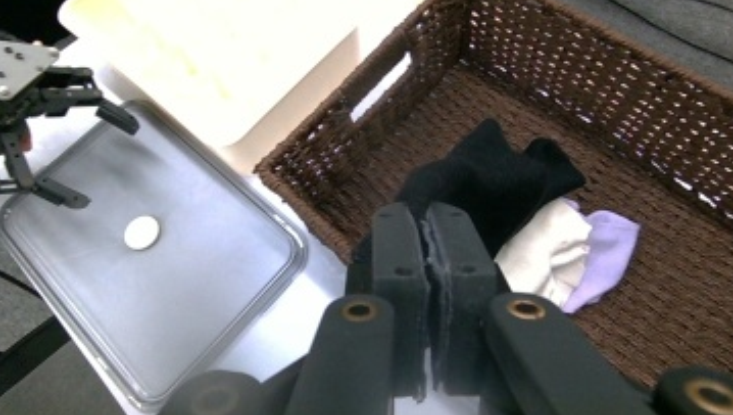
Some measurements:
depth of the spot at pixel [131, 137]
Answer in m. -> Close to 0.501 metres.
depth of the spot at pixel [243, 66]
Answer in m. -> Close to 0.515 metres.
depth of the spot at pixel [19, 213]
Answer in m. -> Close to 0.482 metres.
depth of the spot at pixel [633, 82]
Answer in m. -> Close to 0.351 metres.
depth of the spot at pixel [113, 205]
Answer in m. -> Close to 0.470 metres.
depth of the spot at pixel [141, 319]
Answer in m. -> Close to 0.416 metres.
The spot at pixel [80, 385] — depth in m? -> Maybe 0.501 metres.
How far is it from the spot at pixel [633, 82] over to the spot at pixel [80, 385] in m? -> I get 0.633 metres.
